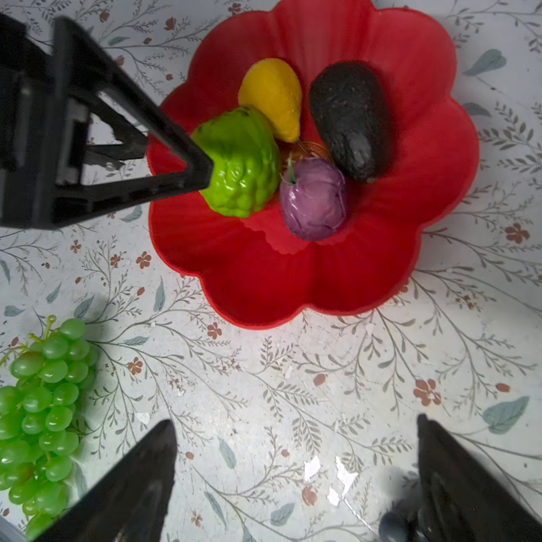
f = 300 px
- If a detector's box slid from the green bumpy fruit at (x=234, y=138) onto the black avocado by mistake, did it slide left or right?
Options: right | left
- right
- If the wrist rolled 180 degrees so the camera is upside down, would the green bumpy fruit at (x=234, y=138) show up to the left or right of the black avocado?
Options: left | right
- right
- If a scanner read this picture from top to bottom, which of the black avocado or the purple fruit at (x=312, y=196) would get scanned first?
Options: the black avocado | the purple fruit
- the black avocado
